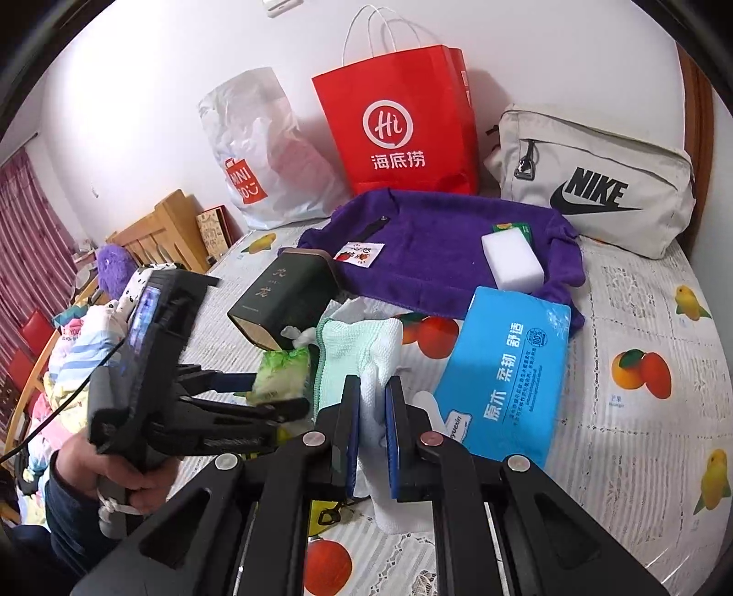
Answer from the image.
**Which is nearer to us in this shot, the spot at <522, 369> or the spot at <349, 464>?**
spot at <349, 464>

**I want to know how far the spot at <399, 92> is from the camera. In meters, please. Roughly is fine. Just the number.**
0.32

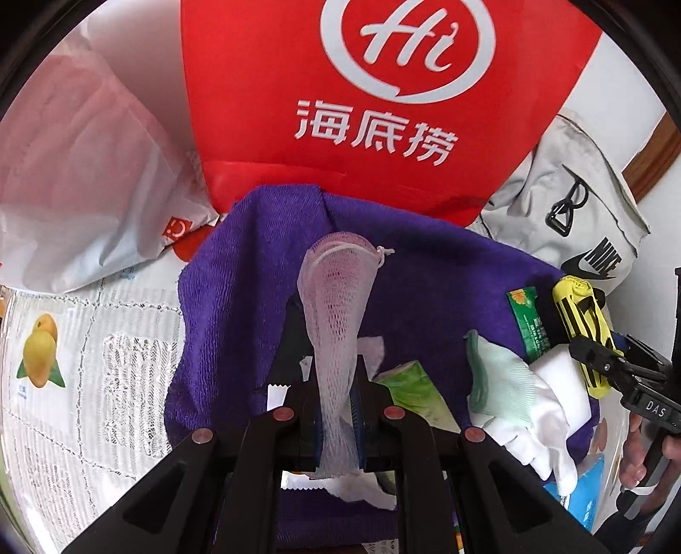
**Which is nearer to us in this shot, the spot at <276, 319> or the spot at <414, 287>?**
spot at <276, 319>

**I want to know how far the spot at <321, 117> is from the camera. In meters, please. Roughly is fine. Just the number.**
0.12

